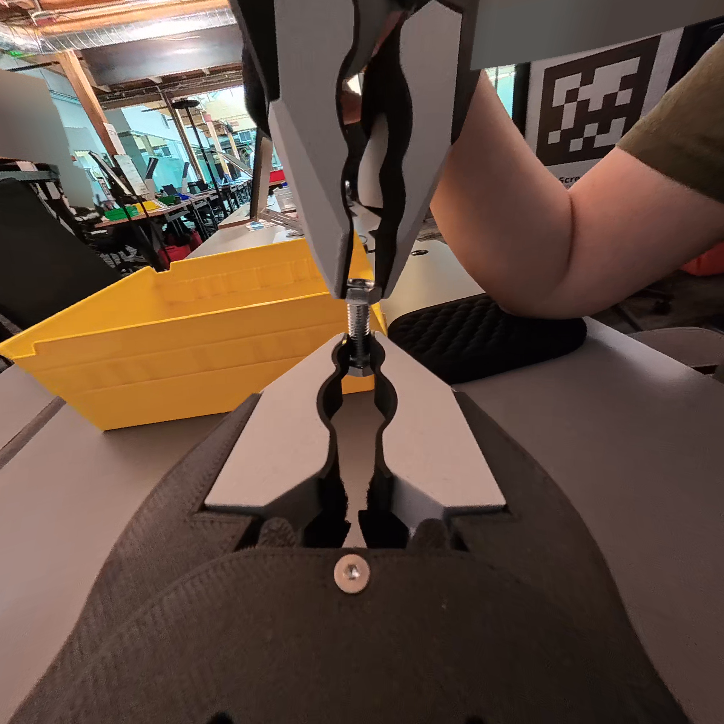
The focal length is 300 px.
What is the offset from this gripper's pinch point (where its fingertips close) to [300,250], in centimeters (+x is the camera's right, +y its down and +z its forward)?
(-7.9, -12.8, 23.7)

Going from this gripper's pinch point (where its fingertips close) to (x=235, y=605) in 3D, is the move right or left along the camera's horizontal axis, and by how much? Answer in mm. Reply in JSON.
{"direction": "left", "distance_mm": 19}

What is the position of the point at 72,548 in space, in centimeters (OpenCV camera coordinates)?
(-18.6, 11.9, 19.5)

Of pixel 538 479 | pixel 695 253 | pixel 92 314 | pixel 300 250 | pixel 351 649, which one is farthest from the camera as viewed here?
pixel 300 250

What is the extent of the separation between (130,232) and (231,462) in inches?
185.89

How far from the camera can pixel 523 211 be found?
233mm

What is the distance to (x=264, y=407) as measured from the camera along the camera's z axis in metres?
0.090

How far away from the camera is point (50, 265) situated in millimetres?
769

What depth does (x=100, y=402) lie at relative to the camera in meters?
0.264

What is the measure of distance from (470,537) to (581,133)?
777 mm

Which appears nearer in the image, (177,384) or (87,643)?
(87,643)

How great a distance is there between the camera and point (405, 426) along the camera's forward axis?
0.083 m

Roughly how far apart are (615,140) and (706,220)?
1.646 feet

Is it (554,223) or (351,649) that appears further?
(554,223)

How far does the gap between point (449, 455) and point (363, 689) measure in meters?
0.046

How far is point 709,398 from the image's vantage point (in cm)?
21.1

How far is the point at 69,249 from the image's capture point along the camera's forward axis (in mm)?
865

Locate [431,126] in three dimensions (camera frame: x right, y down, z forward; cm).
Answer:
(2.6, -8.8, 11.4)

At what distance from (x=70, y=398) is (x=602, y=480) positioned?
39.8 centimetres

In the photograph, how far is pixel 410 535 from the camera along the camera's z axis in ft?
0.549

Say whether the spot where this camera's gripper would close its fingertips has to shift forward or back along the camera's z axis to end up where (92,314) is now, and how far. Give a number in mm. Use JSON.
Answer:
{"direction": "forward", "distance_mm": 155}

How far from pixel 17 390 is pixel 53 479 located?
0.823 ft

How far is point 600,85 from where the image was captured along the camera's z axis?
0.512m

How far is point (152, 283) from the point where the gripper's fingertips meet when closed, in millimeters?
378

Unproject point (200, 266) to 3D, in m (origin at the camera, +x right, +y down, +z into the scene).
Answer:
(-0.211, -0.125, 0.396)

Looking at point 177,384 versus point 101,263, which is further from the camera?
point 101,263

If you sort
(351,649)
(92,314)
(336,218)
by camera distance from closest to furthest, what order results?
(351,649) < (336,218) < (92,314)
